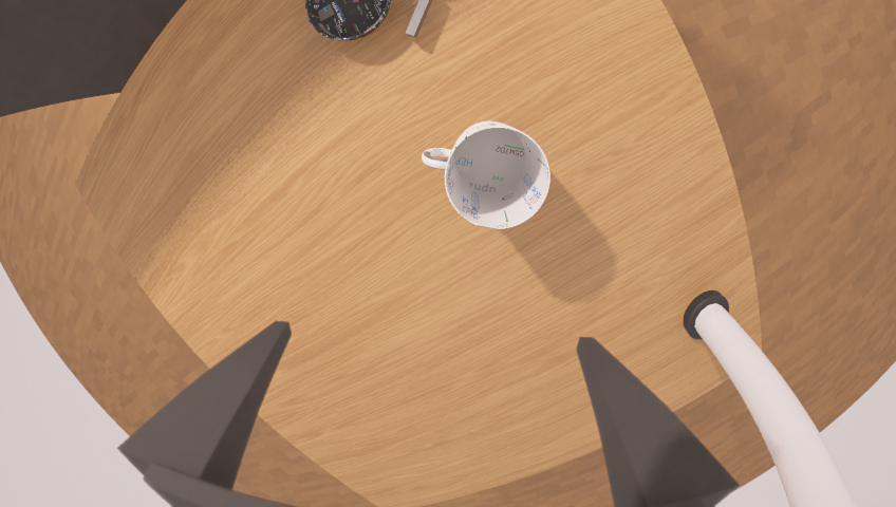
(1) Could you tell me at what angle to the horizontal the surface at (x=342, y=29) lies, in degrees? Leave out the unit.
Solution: 0
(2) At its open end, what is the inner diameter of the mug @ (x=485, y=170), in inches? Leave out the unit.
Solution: 4
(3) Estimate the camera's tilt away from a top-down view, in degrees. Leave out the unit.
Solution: 24
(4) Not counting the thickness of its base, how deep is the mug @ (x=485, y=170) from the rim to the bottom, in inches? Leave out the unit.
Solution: 5
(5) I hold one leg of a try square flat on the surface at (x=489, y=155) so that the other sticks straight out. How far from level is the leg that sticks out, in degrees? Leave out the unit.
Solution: 90
